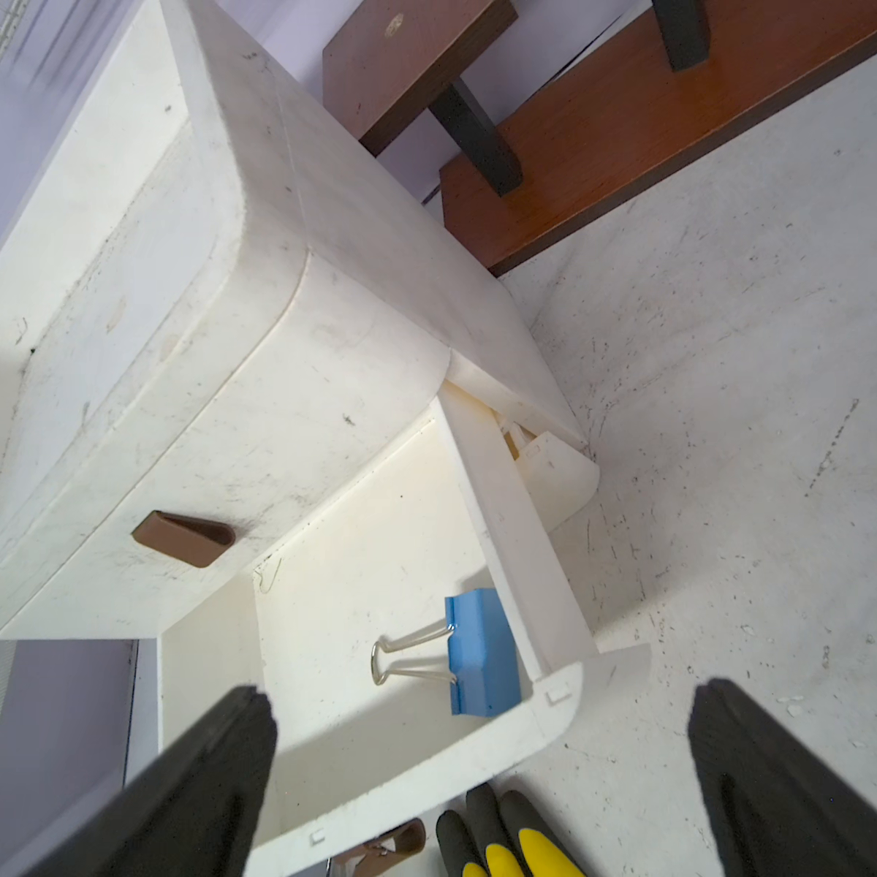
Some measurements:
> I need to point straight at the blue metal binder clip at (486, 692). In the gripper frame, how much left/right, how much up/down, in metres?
Right: 0.004 metres; down: 0.111 metres.
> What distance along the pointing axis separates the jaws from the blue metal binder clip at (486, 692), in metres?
0.086 metres.
